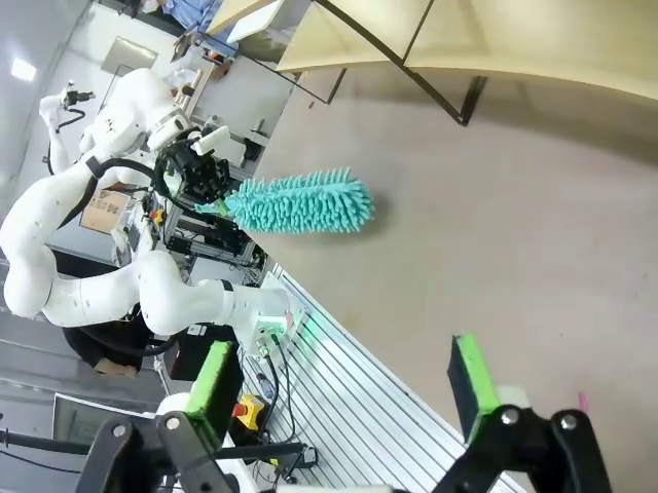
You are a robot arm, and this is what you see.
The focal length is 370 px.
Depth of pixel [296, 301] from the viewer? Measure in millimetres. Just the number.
978
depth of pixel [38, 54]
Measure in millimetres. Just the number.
2974
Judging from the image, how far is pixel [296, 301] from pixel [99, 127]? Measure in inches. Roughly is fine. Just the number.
25
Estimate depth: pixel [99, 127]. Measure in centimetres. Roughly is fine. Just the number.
63
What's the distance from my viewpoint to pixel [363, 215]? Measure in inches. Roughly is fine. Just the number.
24
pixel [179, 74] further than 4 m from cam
No.
